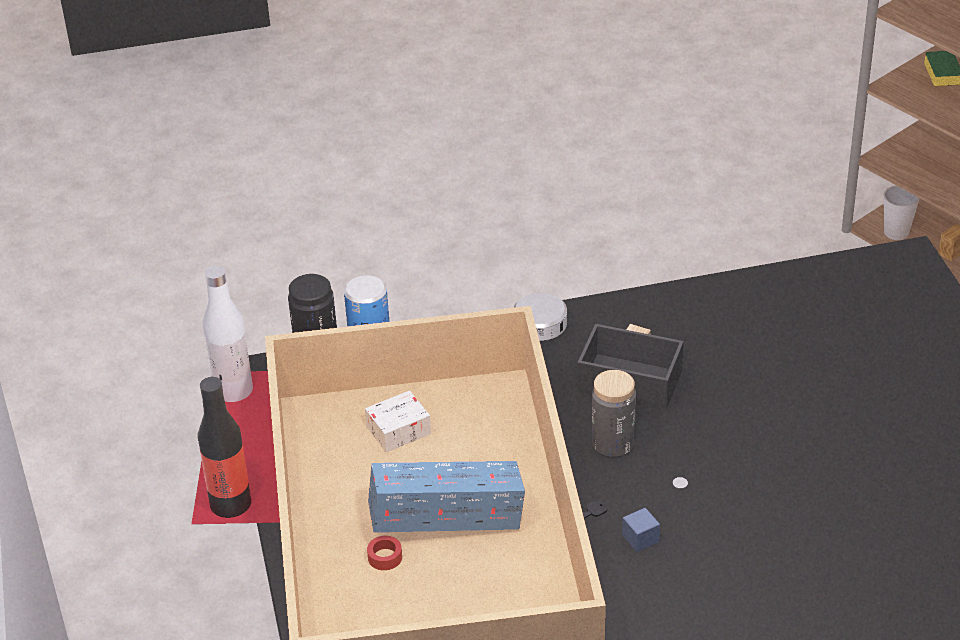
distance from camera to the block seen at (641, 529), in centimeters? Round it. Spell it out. Two hundred sixty-one centimetres
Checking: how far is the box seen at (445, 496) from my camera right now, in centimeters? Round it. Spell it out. Two hundred sixty centimetres
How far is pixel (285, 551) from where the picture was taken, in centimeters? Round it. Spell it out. Two hundred forty-nine centimetres
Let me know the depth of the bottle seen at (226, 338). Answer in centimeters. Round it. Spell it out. Two hundred eighty-one centimetres
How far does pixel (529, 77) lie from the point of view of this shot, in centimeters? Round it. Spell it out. Four hundred sixty-eight centimetres
